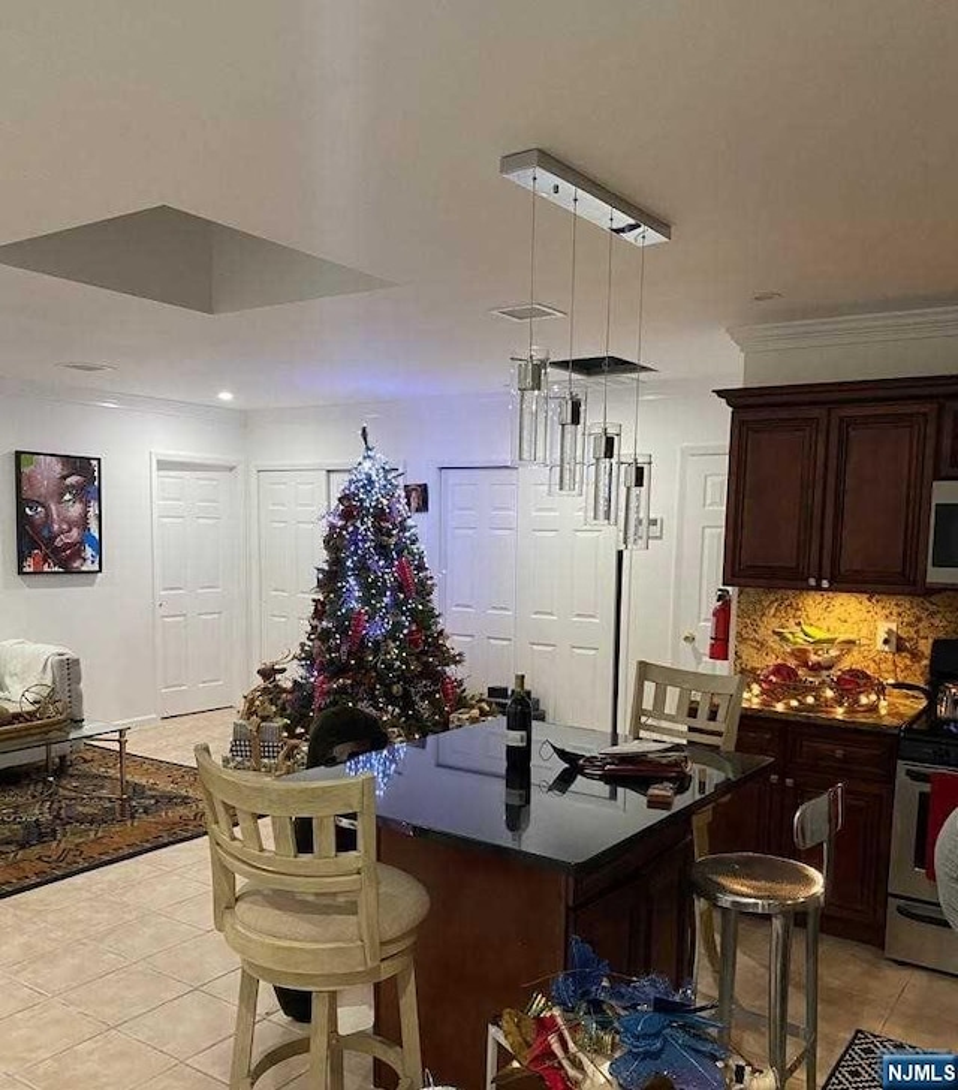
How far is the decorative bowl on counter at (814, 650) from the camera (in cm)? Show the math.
Edge pixels: (772, 631), (848, 654)
Actual size ≈ 37.3 cm
Size in the image = sqrt((848 - 772)^2 + (654 - 631)^2) = 79 px
Focal length ≈ 910 px
Distance = focal length * actual size / size in the image = 910 * 37.3 / 79 = 429.7 cm
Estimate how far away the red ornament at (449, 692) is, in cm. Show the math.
Edge pixels: (450, 676), (450, 714)
Actual size ≈ 23.9 cm
Size in the image = 714 - 676 = 38 px
Distance = focal length * actual size / size in the image = 910 * 23.9 / 38 = 572.3 cm
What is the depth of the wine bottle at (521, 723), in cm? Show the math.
Edge pixels: (519, 673), (519, 767)
Actual size ≈ 27.6 cm
Size in the image = 767 - 673 = 94 px
Distance = focal length * actual size / size in the image = 910 * 27.6 / 94 = 267.2 cm
